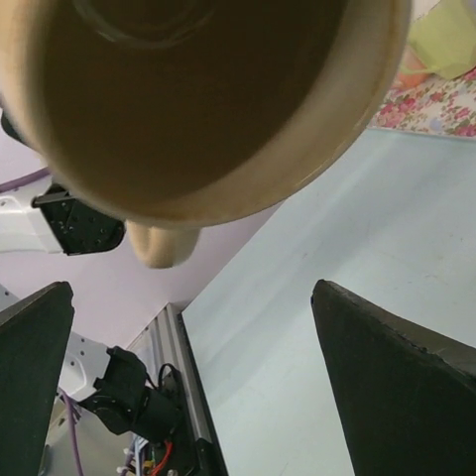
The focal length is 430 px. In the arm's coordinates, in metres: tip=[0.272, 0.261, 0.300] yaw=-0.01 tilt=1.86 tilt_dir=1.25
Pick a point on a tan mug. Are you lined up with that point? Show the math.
Tan mug: at (188, 104)
Going straight down, the gripper lands at: (192, 288)
Gap right in the image ~ 0.041 m
Gap up in the image ~ 0.025 m
Image right, in the arm's axes = (cos(yaw), sin(yaw)) = (cos(-0.01), sin(-0.01)) = (1.000, -0.010)
Image up, in the arm's axes = (-sin(yaw), cos(yaw)) = (0.010, 1.000)
Move = gap right * image right + gap up * image up = 0.041 * (1.000, -0.010) + 0.025 * (0.010, 1.000) = (0.041, 0.025) m
Target = tip + move = (0.272, 0.261) + (0.041, 0.025) = (0.313, 0.286) m
Distance to move = sqrt(0.041**2 + 0.025**2) = 0.048 m
Lined up (within 0.02 m)? 0.048 >= 0.02, so no
